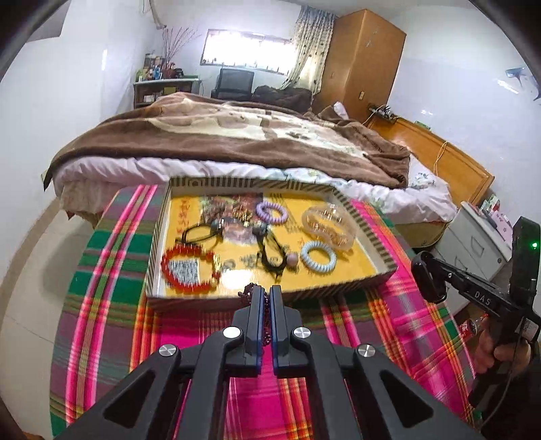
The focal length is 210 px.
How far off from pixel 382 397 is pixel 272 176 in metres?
0.583

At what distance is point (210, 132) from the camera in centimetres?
75.5

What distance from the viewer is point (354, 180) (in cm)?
72.3

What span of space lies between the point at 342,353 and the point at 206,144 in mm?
712

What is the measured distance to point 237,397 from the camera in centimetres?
14.3

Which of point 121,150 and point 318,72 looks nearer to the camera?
point 121,150

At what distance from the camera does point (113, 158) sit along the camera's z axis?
444mm

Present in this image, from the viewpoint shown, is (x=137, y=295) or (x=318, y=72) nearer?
(x=137, y=295)

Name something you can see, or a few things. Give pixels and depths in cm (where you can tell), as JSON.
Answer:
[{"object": "blue coil tie", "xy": [318, 257]}, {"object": "purple coil tie", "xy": [272, 212]}, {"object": "brown blanket", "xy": [237, 135], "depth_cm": 78.5}, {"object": "dark red bead bracelet", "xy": [249, 293]}, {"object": "striped tray", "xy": [337, 288], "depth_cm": 23.2}]

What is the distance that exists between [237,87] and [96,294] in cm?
264.5

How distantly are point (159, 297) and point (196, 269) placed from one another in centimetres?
7.3

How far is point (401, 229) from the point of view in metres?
0.782

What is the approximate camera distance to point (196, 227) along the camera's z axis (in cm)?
28.5

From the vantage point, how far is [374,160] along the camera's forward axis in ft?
3.399

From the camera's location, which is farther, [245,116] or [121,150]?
[245,116]

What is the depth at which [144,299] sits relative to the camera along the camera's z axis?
0.630 feet

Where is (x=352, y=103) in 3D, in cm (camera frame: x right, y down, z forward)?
(85.7, -135.6, 167.7)

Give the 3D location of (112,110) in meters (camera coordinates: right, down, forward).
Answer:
(-1.465, -1.192, 1.263)
